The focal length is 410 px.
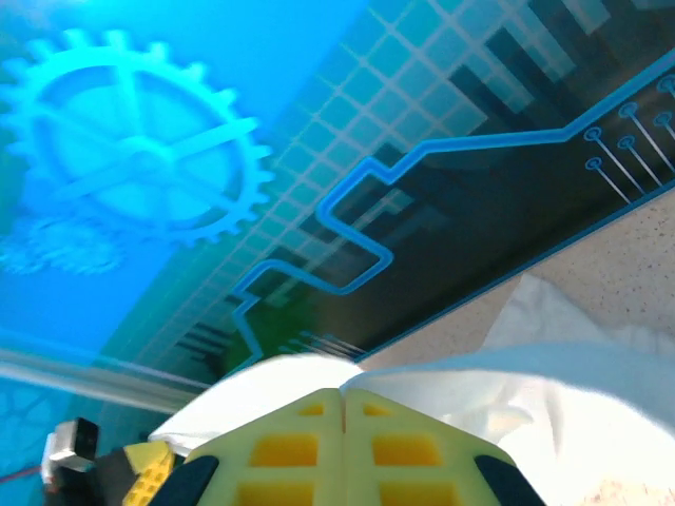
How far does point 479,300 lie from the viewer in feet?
2.07

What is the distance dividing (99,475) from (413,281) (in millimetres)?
461

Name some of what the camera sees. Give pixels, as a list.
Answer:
- t-shirt [548, 391]

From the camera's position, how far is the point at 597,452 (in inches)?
15.82

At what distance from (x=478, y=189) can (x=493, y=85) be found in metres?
0.13

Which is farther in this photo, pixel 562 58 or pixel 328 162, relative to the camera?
pixel 328 162

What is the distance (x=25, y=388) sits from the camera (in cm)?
80.3

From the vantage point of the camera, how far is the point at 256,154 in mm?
465

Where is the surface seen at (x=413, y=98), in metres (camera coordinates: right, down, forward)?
(0.075, -0.159, 0.412)

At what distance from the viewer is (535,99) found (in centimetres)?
41.1

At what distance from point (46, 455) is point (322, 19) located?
1.668 feet

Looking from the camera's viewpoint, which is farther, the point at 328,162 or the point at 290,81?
the point at 328,162

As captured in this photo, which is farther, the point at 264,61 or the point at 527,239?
the point at 527,239

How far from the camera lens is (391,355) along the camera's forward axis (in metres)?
0.73

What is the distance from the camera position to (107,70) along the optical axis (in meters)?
0.39

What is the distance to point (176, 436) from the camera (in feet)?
1.32

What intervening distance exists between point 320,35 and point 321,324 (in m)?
0.49

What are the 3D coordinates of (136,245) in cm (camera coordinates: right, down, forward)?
(-28.6, -1.7, 58.1)
